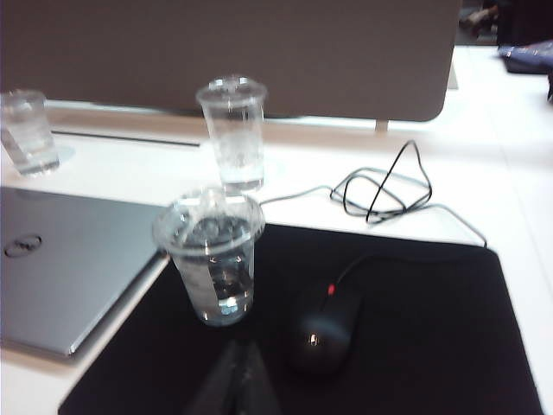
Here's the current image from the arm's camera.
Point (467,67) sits 1074 mm from the camera.
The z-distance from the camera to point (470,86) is 942 mm.
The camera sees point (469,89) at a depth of 924 mm.
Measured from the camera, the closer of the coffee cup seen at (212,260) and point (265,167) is the coffee cup seen at (212,260).
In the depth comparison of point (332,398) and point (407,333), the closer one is point (332,398).
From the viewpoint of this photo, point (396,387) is 316 mm away.
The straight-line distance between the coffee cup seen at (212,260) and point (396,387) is 179 mm.
